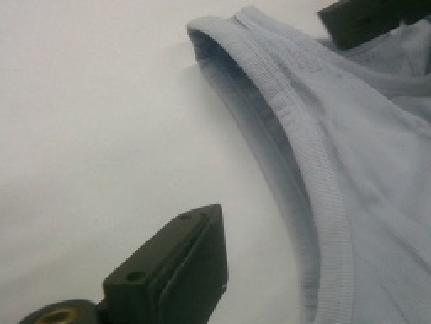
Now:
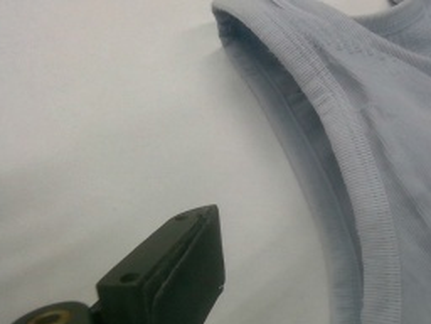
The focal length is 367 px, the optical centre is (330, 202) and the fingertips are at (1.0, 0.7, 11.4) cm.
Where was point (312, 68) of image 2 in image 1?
[277, 84]
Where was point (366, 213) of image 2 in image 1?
[322, 207]
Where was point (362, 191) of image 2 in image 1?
[319, 189]
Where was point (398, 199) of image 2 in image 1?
[351, 196]
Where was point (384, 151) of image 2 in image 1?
[339, 155]
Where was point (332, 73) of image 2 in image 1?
[294, 89]
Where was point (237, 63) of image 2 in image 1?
[214, 82]
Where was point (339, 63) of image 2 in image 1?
[300, 80]
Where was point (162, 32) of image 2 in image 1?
[140, 52]
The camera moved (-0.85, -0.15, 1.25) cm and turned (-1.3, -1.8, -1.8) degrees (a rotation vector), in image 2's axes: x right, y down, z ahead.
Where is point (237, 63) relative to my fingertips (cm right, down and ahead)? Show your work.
In image 1: (214, 82)
Lens distortion: small
Corrected for the turn = (214, 82) rotated by (1.3, 1.8, 1.8) degrees = (230, 70)
Shift in x = 230 - 237 = -7 px, too small to triangulate
Depth ≈ 20.5 cm
Right of the camera = (x - centre x) · depth / focal length = (237 - 330) · 20.5 / 367 = -5.2 cm
Down from the camera = (y - centre y) · depth / focal length = (63 - 202) · 20.5 / 367 = -7.8 cm
From the fingertips = (right, down, depth) - fingertips = (-5.2, -7.8, 20.5) - (1.0, 0.7, 11.4) = (-6.2, -8.5, 9.1) cm
Is that point where the fingertips would close? no
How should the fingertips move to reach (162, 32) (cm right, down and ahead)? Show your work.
In image 1: (140, 52)
Lens distortion: small
Corrected for the turn = (140, 52) rotated by (1.3, 1.8, 1.8) degrees = (158, 39)
Shift in y = 39 - 32 = 7 px, too small to triangulate
Depth ≈ 20.7 cm
Right of the camera ≈ -9.6 cm
Down from the camera ≈ -9.7 cm
From the fingertips = (right, down, depth) - fingertips = (-9.6, -9.7, 20.7) - (1.0, 0.7, 11.4) = (-10.6, -10.4, 9.3) cm
Is that point where the fingertips would close? no
